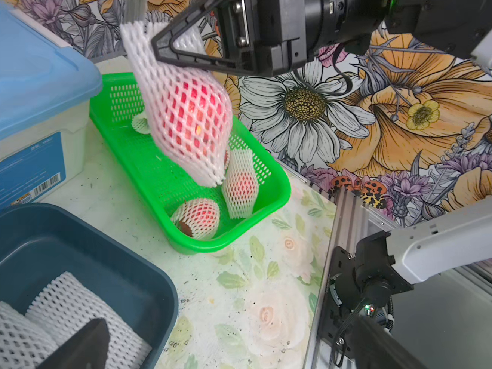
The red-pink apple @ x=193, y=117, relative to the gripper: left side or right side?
Going by the photo, left.
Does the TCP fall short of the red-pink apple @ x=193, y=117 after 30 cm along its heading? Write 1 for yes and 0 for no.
0
